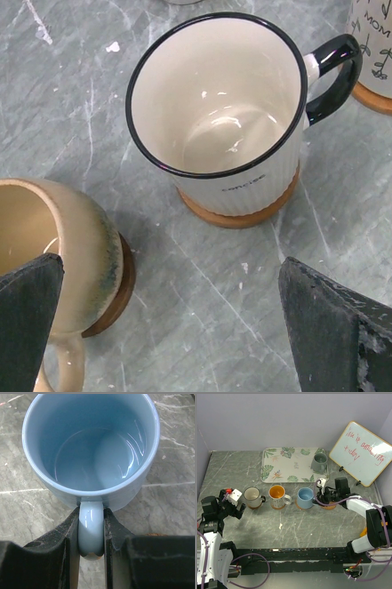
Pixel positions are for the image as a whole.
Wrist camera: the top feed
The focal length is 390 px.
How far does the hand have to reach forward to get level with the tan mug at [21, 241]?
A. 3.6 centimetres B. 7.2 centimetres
B.

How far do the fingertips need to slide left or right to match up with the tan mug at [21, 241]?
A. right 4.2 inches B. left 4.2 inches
B.

